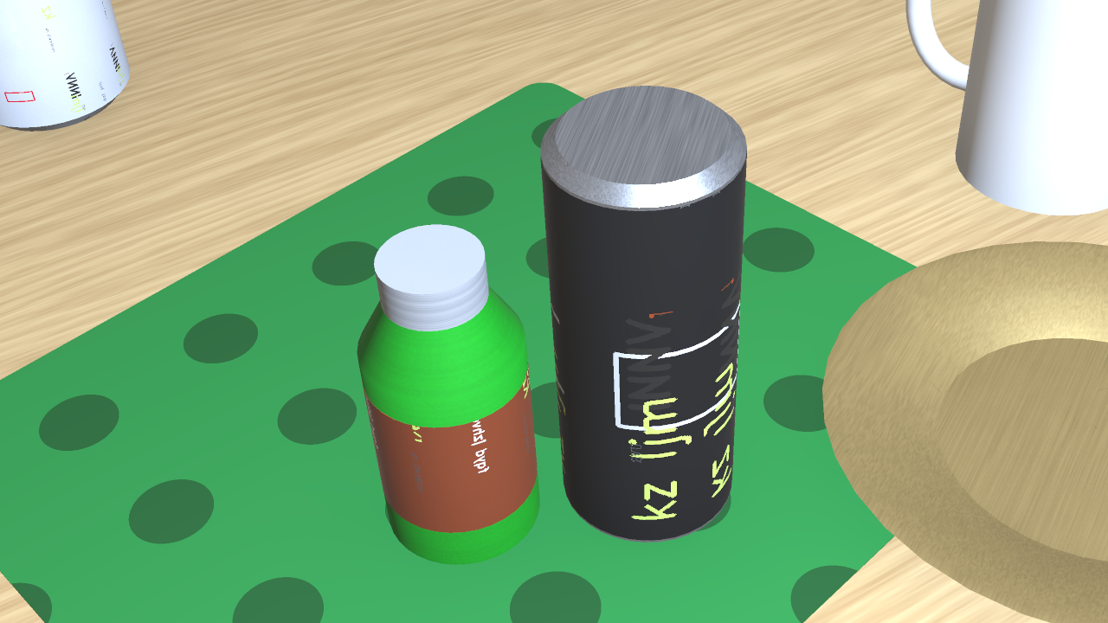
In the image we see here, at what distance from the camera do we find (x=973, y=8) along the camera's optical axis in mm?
664

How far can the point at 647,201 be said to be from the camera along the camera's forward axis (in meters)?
0.345

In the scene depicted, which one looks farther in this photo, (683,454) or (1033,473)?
(1033,473)

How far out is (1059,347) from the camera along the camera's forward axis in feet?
1.582

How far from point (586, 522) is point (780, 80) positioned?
270 mm

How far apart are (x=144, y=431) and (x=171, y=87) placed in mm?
223

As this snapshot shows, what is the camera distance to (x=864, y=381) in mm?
461

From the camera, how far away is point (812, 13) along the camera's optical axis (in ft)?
2.194

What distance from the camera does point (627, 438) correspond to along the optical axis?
39.9cm

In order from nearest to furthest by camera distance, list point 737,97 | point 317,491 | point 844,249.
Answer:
point 317,491, point 844,249, point 737,97

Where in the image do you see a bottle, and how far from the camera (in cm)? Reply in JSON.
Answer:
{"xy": [448, 400], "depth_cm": 38.5}

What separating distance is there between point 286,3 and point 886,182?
315 millimetres

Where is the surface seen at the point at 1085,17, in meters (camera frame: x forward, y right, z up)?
(0.489, 0.183, 0.101)

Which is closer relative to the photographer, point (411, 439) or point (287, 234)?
point (411, 439)

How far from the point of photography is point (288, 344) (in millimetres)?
510

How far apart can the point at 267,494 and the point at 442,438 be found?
90mm

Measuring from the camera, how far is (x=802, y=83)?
623 mm

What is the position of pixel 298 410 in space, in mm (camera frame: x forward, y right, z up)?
(484, -87, -34)
